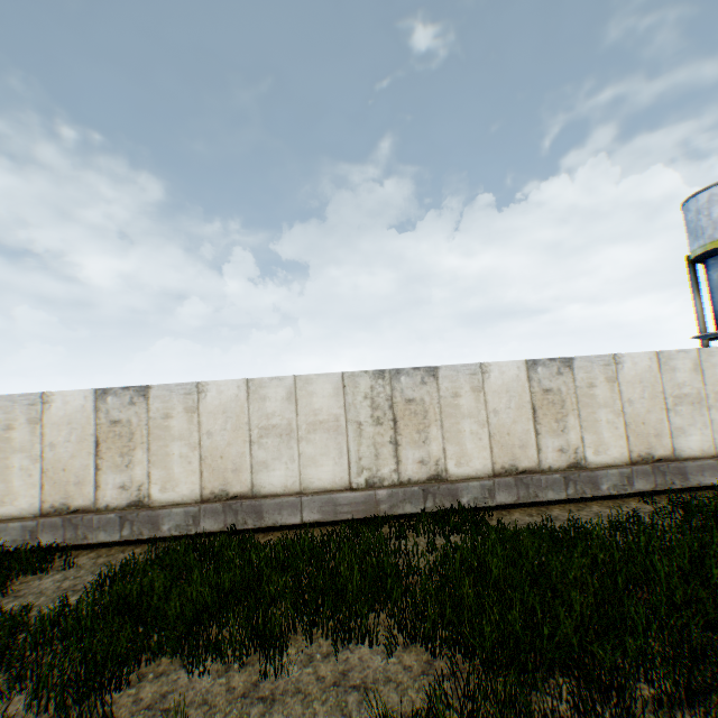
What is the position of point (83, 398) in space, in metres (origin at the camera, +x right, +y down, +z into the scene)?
(-6.78, 0.98, 8.84)

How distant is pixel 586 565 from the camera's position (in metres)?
5.60

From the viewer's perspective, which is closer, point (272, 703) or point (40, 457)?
point (272, 703)

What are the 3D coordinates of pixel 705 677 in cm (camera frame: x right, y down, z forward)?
(331, 305, 344)

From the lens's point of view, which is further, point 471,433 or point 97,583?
point 471,433

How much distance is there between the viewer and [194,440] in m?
8.88

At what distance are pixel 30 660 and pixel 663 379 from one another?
14.0m

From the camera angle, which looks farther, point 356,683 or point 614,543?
point 614,543

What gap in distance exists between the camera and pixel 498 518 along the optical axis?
25.9ft

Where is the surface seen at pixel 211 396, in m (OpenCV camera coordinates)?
(-3.70, 0.94, 9.02)

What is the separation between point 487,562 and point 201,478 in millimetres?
6650

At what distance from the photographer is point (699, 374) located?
32.2 ft

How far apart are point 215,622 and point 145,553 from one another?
401 cm

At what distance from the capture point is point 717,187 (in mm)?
18250

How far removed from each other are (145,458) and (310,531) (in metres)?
4.40

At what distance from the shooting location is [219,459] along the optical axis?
29.1 feet

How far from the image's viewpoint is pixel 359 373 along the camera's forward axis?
9297 millimetres

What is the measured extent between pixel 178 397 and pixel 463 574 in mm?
7399

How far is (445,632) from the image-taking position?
4.25 meters

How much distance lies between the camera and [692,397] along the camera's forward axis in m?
9.73

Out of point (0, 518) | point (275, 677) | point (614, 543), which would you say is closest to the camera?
point (275, 677)

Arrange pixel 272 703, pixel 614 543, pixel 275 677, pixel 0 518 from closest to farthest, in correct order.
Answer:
1. pixel 272 703
2. pixel 275 677
3. pixel 614 543
4. pixel 0 518

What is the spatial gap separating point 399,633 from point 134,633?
143 inches
